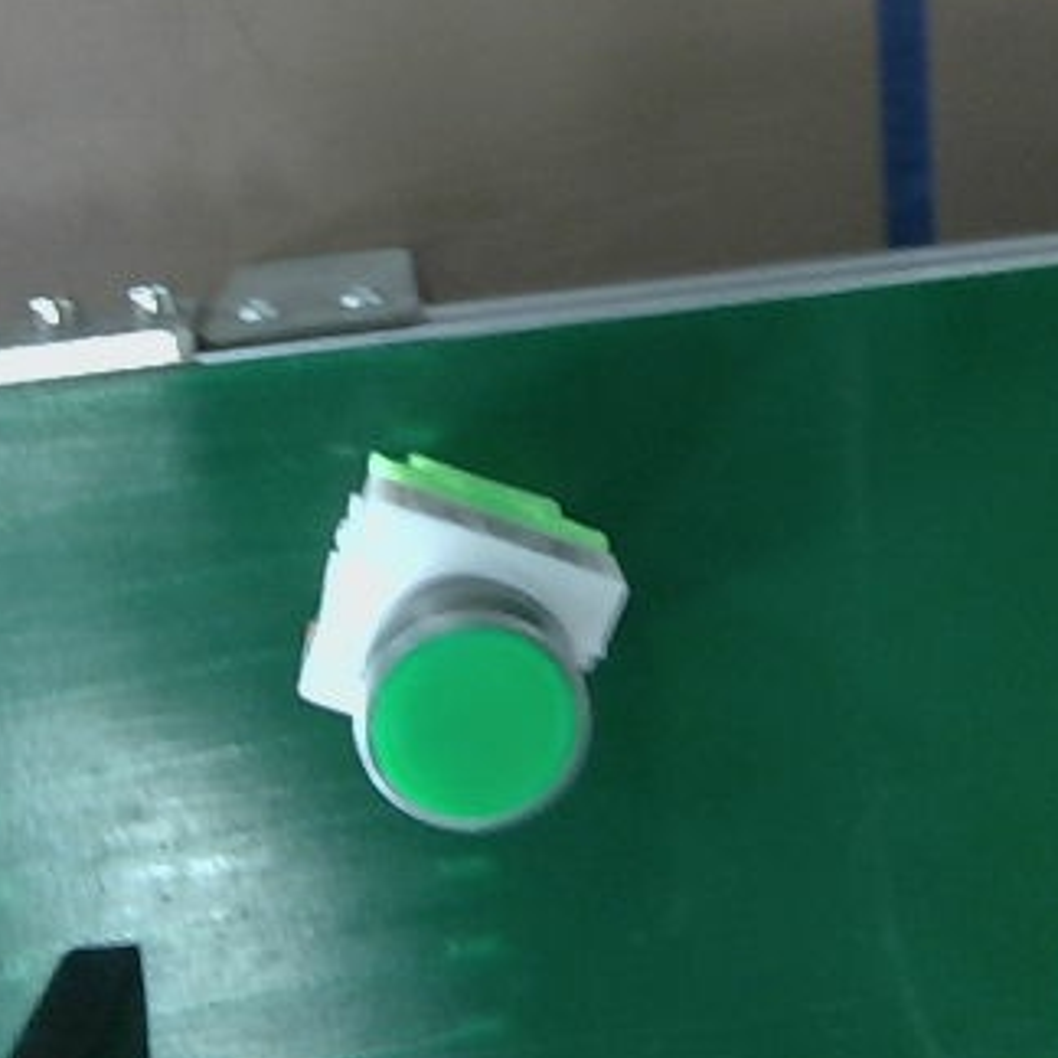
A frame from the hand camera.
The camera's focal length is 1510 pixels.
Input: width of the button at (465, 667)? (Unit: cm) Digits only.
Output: 3.0
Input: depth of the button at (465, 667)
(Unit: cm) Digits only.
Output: 20.5
